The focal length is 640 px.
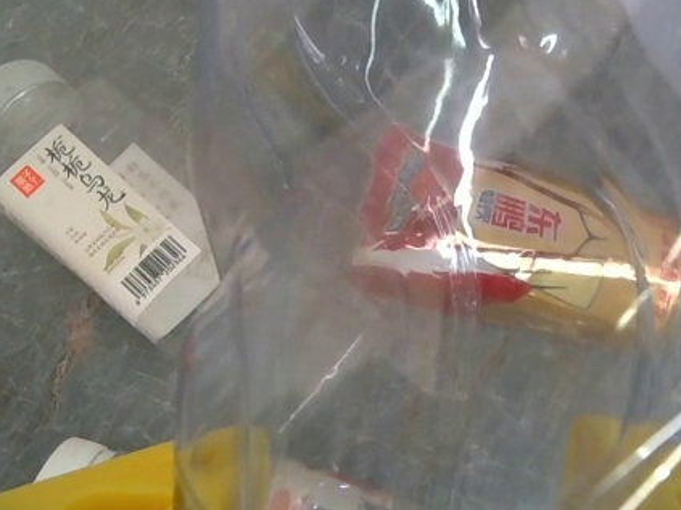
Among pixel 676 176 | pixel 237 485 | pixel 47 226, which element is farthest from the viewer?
pixel 676 176

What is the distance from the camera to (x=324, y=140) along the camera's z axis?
0.322 metres

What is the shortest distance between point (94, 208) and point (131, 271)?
3.0cm

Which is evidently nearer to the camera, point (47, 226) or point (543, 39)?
point (47, 226)

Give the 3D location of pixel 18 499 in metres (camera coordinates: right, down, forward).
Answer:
(-0.034, 0.026, 0.072)

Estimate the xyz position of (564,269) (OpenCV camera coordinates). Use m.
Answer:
(0.095, 0.006, 0.260)

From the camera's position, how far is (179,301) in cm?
25.8

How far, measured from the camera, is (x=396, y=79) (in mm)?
332

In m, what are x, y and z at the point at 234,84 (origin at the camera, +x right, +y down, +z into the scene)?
(-0.054, -0.088, 0.327)

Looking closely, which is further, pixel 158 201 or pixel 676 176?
pixel 676 176

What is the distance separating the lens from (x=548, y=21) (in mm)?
351

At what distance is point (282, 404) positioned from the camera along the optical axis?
0.274 meters

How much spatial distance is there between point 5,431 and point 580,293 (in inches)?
9.52

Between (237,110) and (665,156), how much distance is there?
0.237m

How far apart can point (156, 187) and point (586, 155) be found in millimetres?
221

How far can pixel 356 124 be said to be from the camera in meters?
0.324

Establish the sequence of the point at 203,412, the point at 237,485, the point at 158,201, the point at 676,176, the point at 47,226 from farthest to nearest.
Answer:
the point at 676,176, the point at 158,201, the point at 203,412, the point at 47,226, the point at 237,485

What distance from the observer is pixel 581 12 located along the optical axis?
35.5 centimetres

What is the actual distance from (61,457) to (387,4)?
0.875ft

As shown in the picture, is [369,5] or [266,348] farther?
[369,5]

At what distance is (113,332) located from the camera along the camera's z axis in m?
0.287

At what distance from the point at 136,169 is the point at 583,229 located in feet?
0.685

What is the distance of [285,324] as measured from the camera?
29.1 cm
